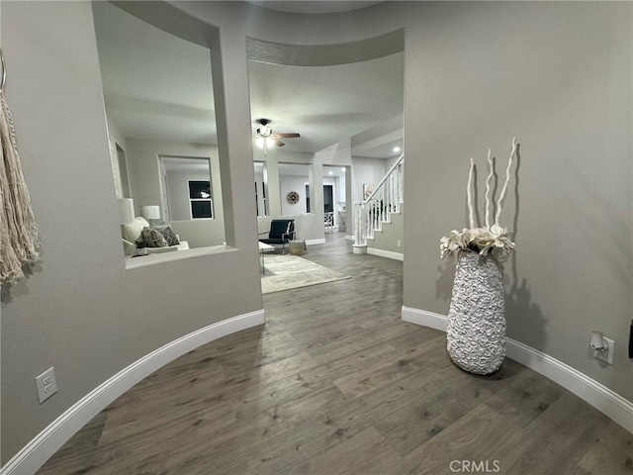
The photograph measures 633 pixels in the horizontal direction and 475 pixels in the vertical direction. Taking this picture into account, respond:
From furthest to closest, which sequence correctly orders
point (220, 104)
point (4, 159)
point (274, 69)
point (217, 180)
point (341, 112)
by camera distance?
point (217, 180) → point (341, 112) → point (274, 69) → point (220, 104) → point (4, 159)

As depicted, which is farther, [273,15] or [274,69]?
[274,69]

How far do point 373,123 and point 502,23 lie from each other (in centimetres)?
331

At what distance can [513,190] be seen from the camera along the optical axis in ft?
5.29

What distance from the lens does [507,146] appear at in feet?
5.32

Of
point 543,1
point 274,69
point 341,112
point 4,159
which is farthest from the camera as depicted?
point 341,112

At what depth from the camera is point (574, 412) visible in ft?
4.23

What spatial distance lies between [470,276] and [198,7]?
2.55 meters

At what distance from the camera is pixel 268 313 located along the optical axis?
2627 mm

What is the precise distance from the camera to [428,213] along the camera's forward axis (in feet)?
6.88

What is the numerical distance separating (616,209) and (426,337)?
136 centimetres

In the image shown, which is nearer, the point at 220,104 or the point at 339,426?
the point at 339,426

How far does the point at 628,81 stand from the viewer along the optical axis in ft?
3.75

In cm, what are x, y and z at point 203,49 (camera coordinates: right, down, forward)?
(-107, -177, 243)

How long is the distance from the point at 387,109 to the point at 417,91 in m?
2.29

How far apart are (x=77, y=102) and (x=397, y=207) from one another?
4481 mm

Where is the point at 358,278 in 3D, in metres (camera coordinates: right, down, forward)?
(0.62, 0.61, 3.79)

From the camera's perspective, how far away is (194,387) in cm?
156

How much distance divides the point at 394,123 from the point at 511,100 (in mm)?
4749

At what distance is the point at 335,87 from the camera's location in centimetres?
329

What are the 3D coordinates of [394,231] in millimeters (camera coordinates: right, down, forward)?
(1512, -125, 4992)

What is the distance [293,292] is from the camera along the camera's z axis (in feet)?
10.7

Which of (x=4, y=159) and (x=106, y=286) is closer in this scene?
(x=4, y=159)
